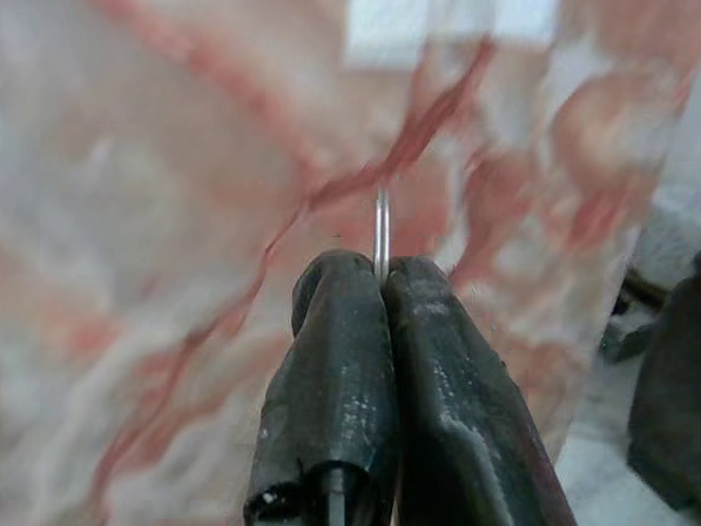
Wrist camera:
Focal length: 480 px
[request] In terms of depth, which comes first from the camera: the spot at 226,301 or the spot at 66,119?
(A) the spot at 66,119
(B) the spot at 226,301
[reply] A
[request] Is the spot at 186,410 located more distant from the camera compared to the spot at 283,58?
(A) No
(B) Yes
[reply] B
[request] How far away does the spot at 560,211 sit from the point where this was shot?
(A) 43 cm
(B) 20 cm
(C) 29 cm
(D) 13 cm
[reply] C
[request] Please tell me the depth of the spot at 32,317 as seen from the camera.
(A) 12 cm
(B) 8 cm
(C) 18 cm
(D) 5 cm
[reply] C
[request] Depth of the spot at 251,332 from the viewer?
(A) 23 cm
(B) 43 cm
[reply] A
